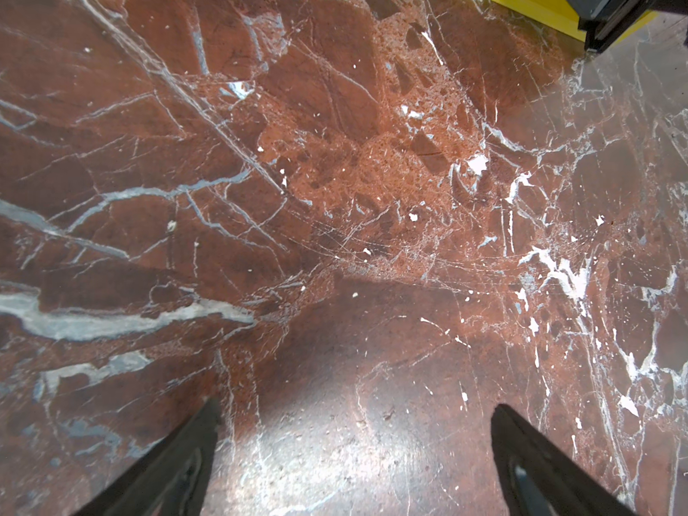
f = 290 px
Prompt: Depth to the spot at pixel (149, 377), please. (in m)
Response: 0.128m

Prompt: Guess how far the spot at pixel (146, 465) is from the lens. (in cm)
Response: 7.0cm

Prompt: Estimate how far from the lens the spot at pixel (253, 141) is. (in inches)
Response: 6.3in

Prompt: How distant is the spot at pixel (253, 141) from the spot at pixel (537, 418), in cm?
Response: 25.8cm

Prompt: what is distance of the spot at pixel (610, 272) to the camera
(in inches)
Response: 10.5in

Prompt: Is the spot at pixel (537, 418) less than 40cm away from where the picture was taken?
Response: yes

